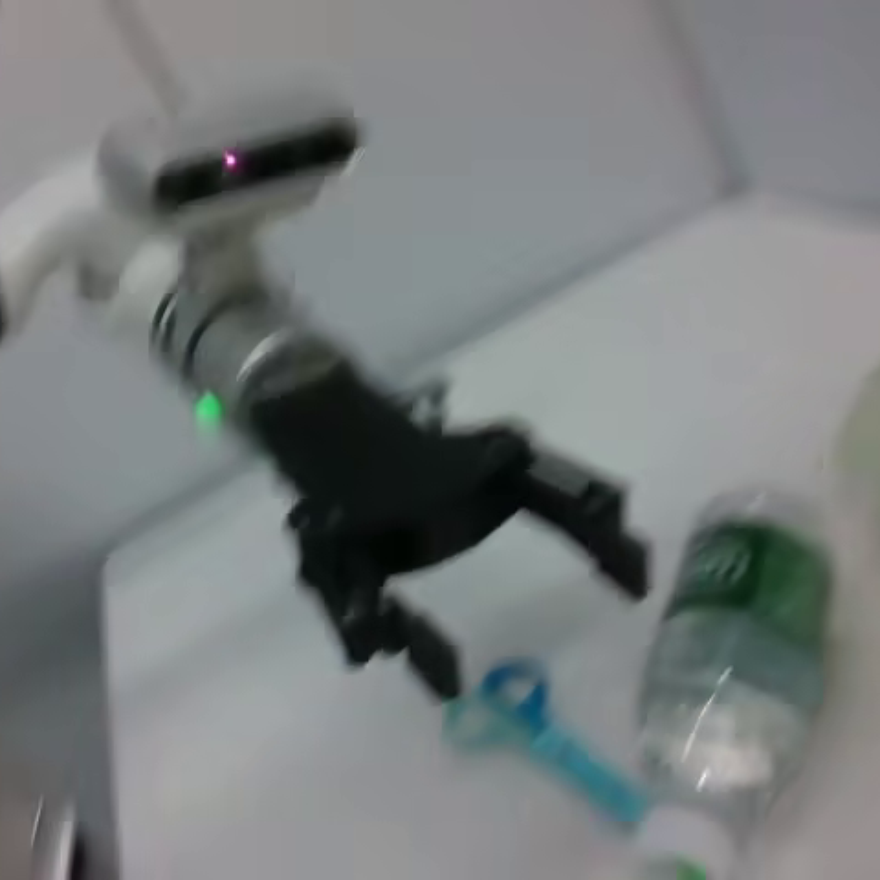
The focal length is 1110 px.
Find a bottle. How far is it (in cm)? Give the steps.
Pixel: (730, 695)
Opposite edges: (643, 679), (822, 694)
Apparent size = √((822 − 643)² + (694 − 679)²) = 180 px
Physical size ≈ 6.3 cm
Depth = focal length × physical size ÷ apparent size = 1110 × 6.3 ÷ 180 = 38.9 cm
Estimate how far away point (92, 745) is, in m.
0.928
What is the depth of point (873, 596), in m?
0.462
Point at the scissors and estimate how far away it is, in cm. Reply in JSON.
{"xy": [494, 715], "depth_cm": 49.7}
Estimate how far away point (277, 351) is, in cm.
45.0
